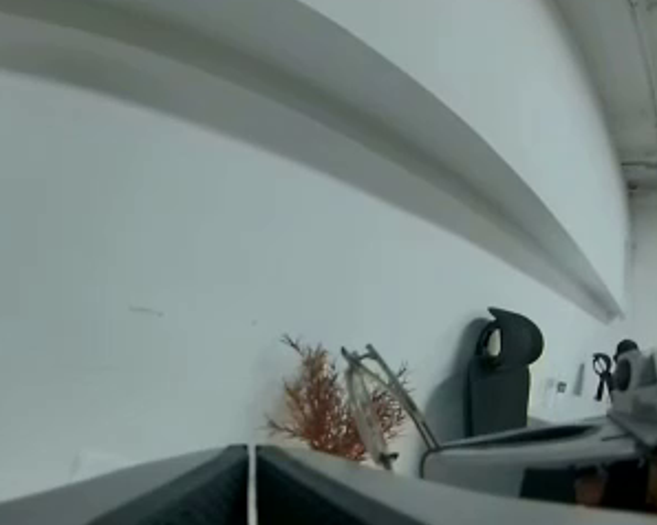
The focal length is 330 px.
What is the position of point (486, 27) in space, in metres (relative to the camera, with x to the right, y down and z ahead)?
(0.433, -0.609, 0.770)

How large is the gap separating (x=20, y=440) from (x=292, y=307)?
46.4 centimetres

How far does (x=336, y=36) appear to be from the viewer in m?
0.461

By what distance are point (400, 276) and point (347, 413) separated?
0.352 metres

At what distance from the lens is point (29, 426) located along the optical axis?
0.966 feet

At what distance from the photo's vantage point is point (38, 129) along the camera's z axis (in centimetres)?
31.5

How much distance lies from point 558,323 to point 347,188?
1.649 m

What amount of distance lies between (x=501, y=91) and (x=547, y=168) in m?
0.375

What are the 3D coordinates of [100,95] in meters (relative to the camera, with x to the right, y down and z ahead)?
(-0.304, -0.240, 0.367)

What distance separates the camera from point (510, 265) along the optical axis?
3.872 feet

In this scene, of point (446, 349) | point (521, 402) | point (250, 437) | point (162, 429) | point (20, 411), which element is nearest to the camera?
point (20, 411)

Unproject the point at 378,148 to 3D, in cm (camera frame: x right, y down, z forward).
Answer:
(11.1, -24.5, 71.7)

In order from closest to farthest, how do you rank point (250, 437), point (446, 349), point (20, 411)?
1. point (20, 411)
2. point (250, 437)
3. point (446, 349)

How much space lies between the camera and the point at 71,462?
1.064ft

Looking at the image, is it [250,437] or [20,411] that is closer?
[20,411]

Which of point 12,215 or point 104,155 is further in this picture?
point 104,155

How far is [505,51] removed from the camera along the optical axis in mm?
843

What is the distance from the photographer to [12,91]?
0.288 metres

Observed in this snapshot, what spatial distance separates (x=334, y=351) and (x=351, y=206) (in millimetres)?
285

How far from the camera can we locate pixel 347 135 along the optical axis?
2.162ft

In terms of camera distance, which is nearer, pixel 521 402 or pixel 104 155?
pixel 104 155

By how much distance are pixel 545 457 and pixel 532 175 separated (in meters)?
0.977

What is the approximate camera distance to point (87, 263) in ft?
1.177
